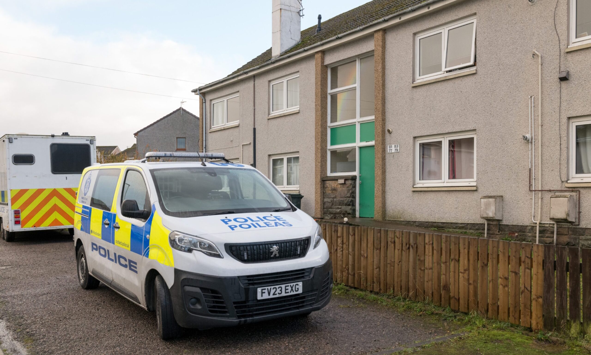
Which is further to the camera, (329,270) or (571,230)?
(571,230)

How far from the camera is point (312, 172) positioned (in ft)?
54.2

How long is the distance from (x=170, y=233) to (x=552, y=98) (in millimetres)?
8912

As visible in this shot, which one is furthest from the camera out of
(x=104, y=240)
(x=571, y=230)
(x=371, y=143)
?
(x=371, y=143)

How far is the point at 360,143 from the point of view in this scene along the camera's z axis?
599 inches

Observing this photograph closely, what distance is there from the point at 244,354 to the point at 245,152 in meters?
15.8

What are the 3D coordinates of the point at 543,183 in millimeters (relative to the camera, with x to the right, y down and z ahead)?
(5224, 134, 10461)

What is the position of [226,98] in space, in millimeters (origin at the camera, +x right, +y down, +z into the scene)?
(-3023, -3458, 21750)

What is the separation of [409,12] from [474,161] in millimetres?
4293

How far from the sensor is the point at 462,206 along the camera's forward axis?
12.0 m

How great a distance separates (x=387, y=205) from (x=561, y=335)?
9013 millimetres

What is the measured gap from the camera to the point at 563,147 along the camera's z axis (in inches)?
401

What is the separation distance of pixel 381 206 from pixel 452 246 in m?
7.88

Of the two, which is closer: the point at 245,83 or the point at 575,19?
the point at 575,19

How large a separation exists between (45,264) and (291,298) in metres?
6.86

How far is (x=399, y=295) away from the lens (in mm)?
6605

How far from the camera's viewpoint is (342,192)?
15.3 metres

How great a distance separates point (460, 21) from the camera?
12.3m

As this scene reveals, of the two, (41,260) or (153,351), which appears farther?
(41,260)

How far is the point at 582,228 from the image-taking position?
32.4 ft

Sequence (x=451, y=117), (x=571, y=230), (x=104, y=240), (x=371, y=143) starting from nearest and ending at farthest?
(x=104, y=240), (x=571, y=230), (x=451, y=117), (x=371, y=143)

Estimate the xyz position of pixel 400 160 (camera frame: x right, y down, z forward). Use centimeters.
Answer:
(286, -46, 1348)

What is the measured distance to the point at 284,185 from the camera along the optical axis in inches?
717
